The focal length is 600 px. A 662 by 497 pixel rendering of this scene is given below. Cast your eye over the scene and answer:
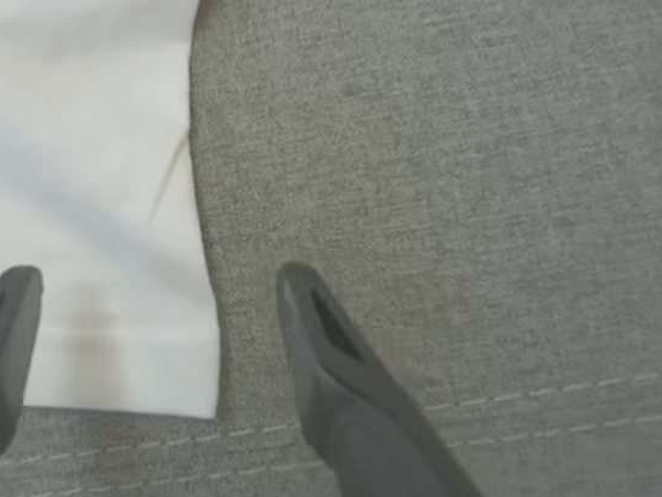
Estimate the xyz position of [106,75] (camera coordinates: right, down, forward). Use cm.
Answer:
(-4.9, -3.8, 12.5)

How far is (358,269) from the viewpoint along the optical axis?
12.2 cm

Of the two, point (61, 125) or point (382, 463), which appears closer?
point (382, 463)

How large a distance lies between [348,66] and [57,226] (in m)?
0.07

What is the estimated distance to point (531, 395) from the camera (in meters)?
0.12

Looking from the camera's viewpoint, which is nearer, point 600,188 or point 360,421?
point 360,421

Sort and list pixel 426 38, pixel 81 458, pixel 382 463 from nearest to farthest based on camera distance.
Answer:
pixel 382 463
pixel 81 458
pixel 426 38

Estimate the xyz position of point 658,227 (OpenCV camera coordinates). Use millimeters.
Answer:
(61, -4, 132)

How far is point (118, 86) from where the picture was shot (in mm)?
124

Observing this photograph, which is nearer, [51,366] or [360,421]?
[360,421]

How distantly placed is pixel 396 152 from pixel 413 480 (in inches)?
2.88

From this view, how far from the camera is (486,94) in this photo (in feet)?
0.44

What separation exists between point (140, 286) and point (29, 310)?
0.03m

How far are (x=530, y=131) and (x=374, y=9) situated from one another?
0.04 metres

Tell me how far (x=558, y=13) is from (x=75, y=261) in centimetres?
11.4

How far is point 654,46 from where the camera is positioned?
142 mm

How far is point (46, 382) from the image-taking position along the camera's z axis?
0.361ft

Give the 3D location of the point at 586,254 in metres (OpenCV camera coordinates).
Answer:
(0.047, 0.001, 0.129)

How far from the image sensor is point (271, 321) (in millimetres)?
117

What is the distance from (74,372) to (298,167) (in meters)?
0.06

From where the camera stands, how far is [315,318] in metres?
0.10

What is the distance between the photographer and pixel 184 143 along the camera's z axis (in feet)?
0.40

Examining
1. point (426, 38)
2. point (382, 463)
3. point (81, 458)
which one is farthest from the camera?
point (426, 38)
